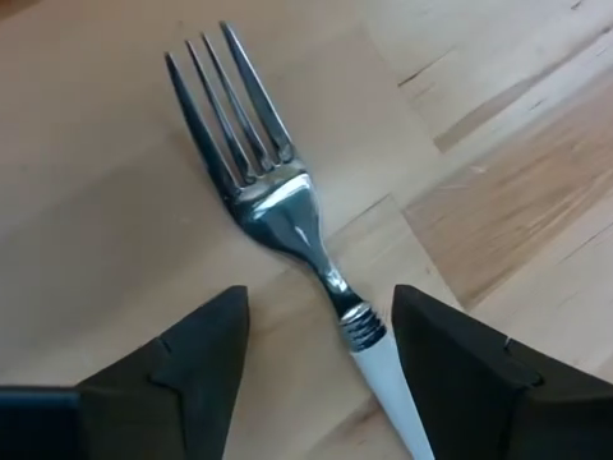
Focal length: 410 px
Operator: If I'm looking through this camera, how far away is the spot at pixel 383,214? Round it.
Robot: The spot at pixel 383,214 is at a depth of 0.10 meters.
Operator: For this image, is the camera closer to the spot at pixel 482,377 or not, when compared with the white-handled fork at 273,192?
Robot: Yes.
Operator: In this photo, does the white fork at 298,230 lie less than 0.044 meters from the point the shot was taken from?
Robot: No.
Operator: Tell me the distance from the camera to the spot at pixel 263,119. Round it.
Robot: In camera coordinates, the spot at pixel 263,119 has a depth of 0.09 meters.
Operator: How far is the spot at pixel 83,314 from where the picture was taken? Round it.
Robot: The spot at pixel 83,314 is at a depth of 0.09 meters.
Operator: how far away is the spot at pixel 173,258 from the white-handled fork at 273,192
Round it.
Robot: The white-handled fork at 273,192 and the spot at pixel 173,258 sit about 0.03 meters from each other.
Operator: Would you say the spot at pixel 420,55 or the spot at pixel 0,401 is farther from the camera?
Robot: Of the spot at pixel 420,55 and the spot at pixel 0,401, the one sitting further away is the spot at pixel 420,55.
